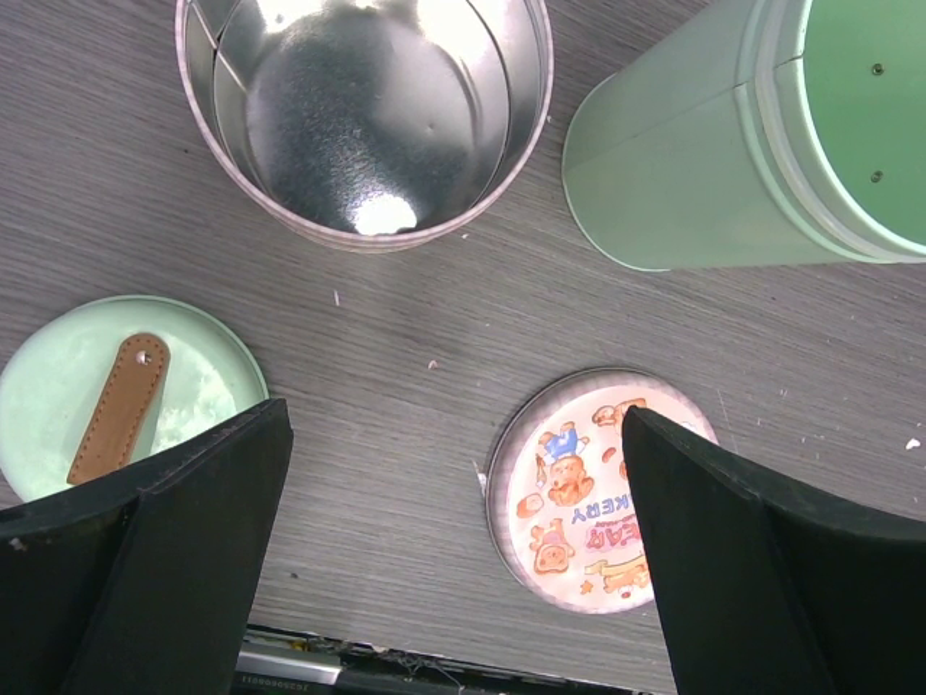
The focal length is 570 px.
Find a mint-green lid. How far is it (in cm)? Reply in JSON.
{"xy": [123, 398], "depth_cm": 22.7}
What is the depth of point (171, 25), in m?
0.243
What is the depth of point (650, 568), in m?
0.127
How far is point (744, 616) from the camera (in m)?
0.086
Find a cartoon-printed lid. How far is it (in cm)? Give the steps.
Position in the image: (601, 485)
Edge pixels: (542, 597), (631, 371)
Apparent span = √((631 - 542)² + (597 - 371)²) = 243 px
Real span ≈ 12.8 cm
Depth = focal length × real span / apparent span = 570 × 12.8 / 243 = 30.0 cm
